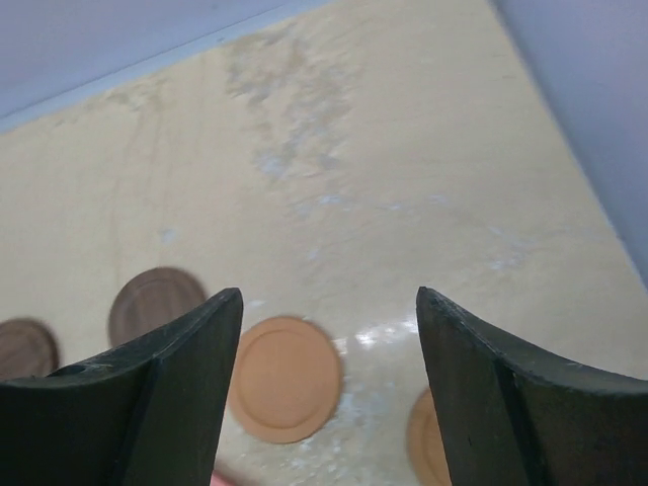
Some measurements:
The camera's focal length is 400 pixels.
Operator: Please report the distance between the fingertips and the orange coaster at pixel [287, 379]. Answer in cm. A rough figure will do. Digits only.
Robot: 17
Operator: How far must I push the gripper forward so the fingertips line up with the dark brown coaster at pixel [160, 294]? Answer in cm. A rough figure will do. Digits only.
Robot: 10
Operator: With respect to the gripper, is the dark brown coaster at pixel [160, 294] located on the left or on the right?
Robot: left
